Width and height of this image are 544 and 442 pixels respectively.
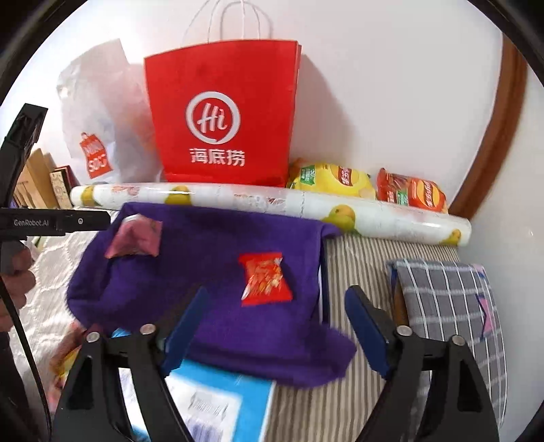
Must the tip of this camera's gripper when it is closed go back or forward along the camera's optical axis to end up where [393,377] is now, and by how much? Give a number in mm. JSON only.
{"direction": "back", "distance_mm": 82}

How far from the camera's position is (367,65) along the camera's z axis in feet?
0.841

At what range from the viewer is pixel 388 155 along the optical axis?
0.380 meters

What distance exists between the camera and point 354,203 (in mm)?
293

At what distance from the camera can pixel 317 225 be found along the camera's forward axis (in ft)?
0.937

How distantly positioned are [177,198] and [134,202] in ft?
0.295

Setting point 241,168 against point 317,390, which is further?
point 241,168

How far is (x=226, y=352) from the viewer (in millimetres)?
186

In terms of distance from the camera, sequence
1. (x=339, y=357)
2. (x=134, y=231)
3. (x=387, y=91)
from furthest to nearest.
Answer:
1. (x=387, y=91)
2. (x=134, y=231)
3. (x=339, y=357)

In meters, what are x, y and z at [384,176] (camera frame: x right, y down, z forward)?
(0.221, -0.109, 0.383)

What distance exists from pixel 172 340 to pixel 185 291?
0.183 metres

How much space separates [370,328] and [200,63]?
31.7cm

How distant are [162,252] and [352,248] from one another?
28.6 centimetres

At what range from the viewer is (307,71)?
28.3 centimetres

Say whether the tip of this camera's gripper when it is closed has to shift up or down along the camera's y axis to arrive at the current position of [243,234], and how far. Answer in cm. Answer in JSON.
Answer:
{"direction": "up", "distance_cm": 2.9}

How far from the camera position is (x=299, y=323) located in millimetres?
210

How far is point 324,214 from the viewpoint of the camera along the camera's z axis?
0.293 m

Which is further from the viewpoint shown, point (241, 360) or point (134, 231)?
point (134, 231)

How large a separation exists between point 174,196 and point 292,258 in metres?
0.201

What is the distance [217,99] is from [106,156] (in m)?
0.240

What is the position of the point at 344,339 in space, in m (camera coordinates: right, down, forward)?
(0.063, 0.103, 0.170)

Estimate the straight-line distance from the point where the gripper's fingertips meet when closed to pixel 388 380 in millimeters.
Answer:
88

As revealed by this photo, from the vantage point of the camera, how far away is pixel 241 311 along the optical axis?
0.221 m

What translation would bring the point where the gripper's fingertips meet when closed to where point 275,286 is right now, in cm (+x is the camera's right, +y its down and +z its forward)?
(-0.3, 2.8, 10.1)

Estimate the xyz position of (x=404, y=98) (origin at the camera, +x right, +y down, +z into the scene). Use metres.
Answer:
(0.240, -0.247, 0.284)

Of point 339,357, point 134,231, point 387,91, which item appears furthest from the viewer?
point 387,91

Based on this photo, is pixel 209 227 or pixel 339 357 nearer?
pixel 339 357
